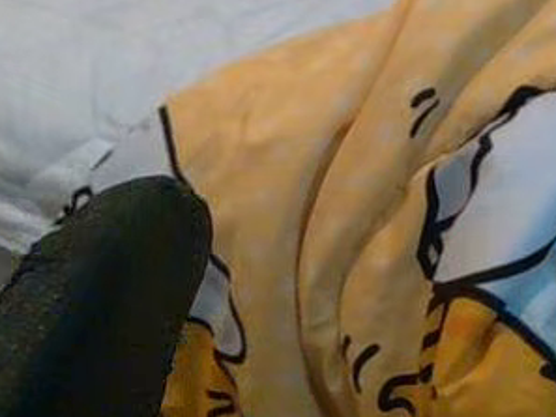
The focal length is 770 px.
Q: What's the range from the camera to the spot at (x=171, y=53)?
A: The spot at (x=171, y=53) sits about 56.6 centimeters away.
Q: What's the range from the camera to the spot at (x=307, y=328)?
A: The spot at (x=307, y=328) sits about 41.1 centimeters away.
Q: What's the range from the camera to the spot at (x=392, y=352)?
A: The spot at (x=392, y=352) sits about 38.3 centimeters away.
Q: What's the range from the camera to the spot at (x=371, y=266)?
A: The spot at (x=371, y=266) sits about 38.7 centimeters away.
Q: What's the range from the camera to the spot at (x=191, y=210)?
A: The spot at (x=191, y=210) sits about 10.5 centimeters away.
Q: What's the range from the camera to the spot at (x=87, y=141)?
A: The spot at (x=87, y=141) sits about 54.6 centimeters away.
